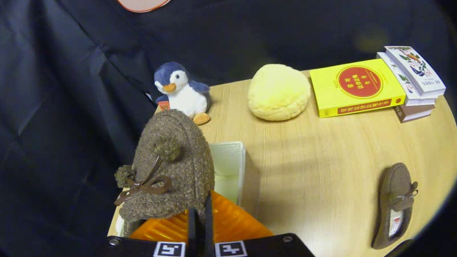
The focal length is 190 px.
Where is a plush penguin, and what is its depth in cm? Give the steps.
Location: (182, 92)
Opposite edges: (153, 77), (210, 102)
Span in pixels = sqrt((210 - 153)^2 + (102 - 77)^2) = 62 px
Real span ≈ 18.3 cm
Depth = focal length * real span / span in pixels = 190 * 18.3 / 62 = 56.1 cm
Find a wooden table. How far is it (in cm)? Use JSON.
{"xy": [321, 171], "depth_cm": 32.3}
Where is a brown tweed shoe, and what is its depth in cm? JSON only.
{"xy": [167, 171], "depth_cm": 13.4}
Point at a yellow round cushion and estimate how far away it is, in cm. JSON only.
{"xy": [278, 92], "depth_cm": 39.8}
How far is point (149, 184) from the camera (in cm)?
12.5
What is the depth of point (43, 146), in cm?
51.8
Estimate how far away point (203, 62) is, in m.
0.747
